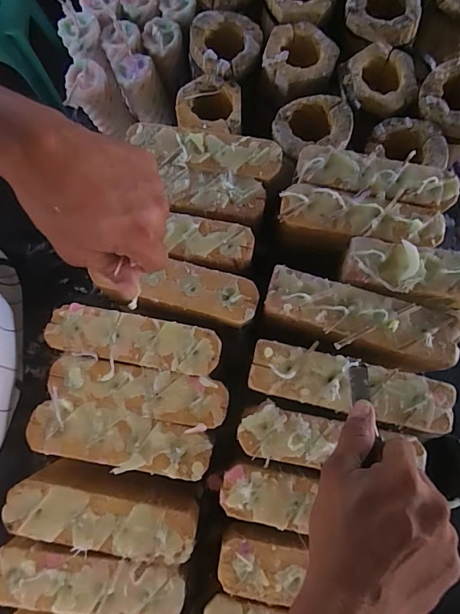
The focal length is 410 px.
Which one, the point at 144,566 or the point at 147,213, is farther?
the point at 144,566

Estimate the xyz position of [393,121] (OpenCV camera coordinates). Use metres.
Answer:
(0.199, -0.226, 0.485)

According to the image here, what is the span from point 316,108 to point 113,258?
0.34 meters

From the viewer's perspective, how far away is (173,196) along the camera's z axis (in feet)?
1.38

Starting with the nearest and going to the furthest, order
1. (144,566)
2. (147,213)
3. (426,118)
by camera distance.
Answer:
(147,213) → (144,566) → (426,118)

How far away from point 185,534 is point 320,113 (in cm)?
47.8

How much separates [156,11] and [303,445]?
23.17 inches

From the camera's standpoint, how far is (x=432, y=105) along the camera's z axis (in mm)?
479

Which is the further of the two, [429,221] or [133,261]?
[429,221]

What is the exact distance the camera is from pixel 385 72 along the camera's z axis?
50.6 cm

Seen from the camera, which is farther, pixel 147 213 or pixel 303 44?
pixel 303 44

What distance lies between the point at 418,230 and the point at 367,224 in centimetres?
5.1

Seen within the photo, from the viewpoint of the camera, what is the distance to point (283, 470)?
368 millimetres

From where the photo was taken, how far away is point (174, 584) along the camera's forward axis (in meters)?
0.35

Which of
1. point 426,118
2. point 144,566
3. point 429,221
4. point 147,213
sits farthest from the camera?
point 426,118

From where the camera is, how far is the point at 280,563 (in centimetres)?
35.5

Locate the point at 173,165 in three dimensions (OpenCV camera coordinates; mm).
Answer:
(-59, -148, 422)

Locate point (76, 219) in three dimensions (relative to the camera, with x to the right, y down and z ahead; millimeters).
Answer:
(-100, -57, 265)

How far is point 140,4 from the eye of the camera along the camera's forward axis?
55.7 cm

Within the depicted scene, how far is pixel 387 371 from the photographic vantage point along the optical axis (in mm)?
377

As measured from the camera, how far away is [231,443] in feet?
1.52

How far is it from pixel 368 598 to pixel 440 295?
261 mm

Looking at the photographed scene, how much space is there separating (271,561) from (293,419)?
11.8cm
